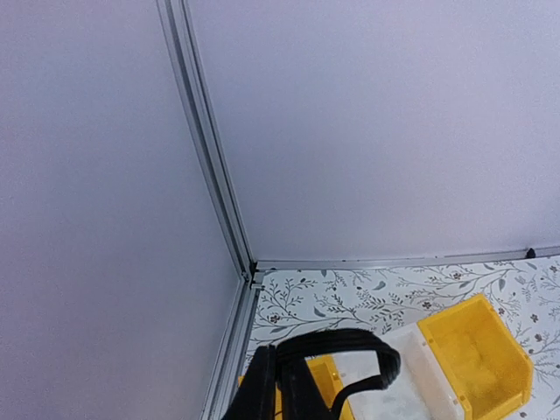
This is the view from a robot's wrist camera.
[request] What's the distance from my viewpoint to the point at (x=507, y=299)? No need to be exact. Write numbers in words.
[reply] four hundred five millimetres
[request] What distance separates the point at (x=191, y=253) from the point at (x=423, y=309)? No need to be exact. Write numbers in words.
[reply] three hundred eighty-four millimetres
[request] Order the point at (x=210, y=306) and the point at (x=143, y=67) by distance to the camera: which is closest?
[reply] the point at (x=143, y=67)
